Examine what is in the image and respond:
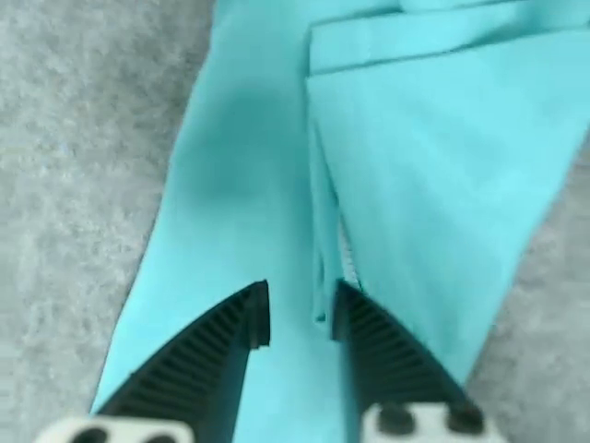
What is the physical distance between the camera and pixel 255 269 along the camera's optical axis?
0.169m

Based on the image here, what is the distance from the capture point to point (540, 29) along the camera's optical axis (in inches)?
5.02

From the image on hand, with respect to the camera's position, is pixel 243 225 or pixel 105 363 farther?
pixel 105 363

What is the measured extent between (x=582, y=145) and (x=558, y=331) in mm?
71

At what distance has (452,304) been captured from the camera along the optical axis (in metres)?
0.149

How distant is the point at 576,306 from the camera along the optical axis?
0.158 m

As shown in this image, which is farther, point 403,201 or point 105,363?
point 105,363

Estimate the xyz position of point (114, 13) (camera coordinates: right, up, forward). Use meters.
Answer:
(-0.068, 0.080, 0.160)

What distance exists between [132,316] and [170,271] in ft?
0.097

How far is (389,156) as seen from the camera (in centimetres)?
14.0

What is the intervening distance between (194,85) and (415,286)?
0.112 meters

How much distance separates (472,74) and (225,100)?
0.278 feet

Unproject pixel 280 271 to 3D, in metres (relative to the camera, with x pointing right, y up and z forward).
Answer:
(-0.005, -0.019, 0.160)

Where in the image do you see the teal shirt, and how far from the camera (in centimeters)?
[434, 165], 13.9 centimeters

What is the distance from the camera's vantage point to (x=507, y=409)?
0.561ft

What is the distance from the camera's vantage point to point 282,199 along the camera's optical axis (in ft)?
0.501

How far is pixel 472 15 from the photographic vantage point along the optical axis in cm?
12.9

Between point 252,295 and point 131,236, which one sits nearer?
point 252,295
